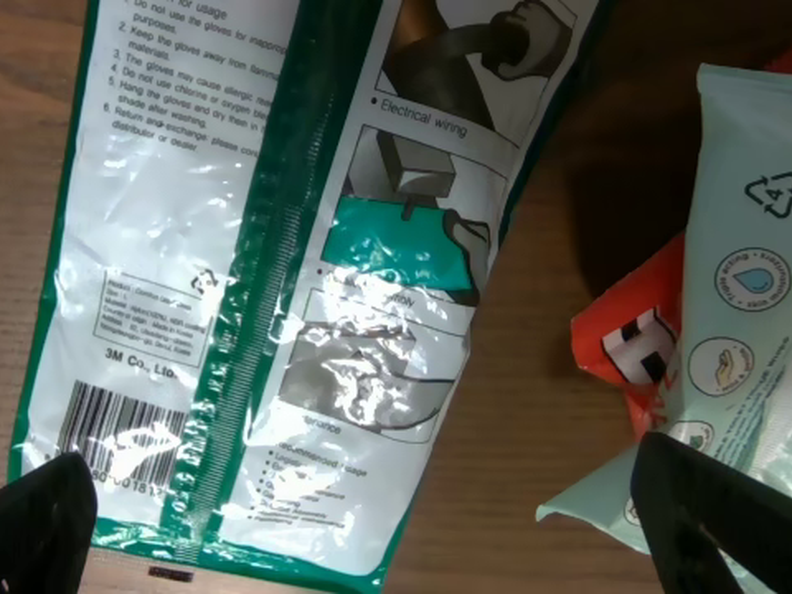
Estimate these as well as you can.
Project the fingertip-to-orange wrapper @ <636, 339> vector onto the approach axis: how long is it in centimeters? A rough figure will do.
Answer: About 5 cm
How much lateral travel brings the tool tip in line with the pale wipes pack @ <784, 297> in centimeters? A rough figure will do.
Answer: Right: 9 cm
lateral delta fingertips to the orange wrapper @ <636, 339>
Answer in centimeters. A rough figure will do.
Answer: Right: 7 cm
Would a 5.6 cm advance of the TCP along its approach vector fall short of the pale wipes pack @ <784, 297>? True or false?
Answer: False
